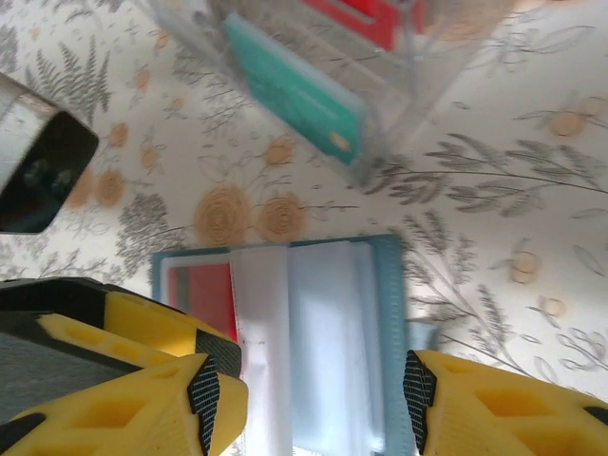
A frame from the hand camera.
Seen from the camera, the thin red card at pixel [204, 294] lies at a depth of 21 centimetres.
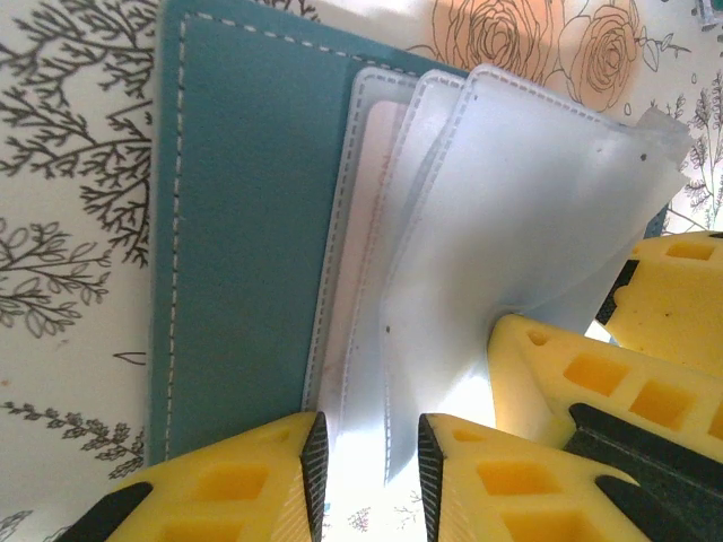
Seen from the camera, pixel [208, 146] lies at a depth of 6 centimetres.
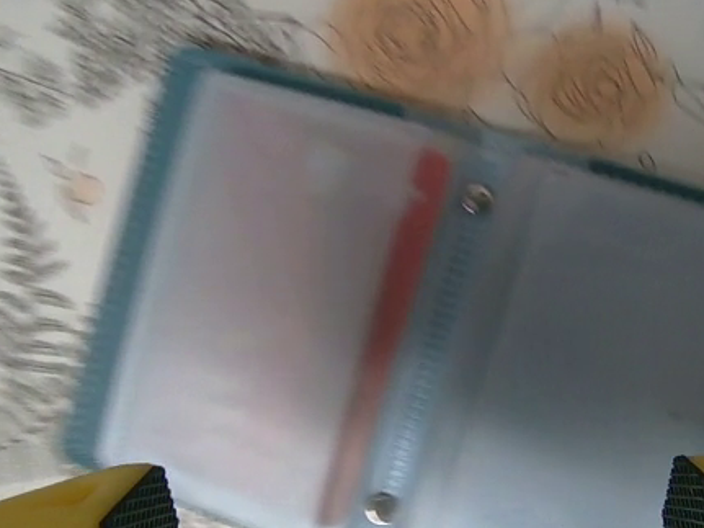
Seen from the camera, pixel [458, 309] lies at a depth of 13 centimetres.
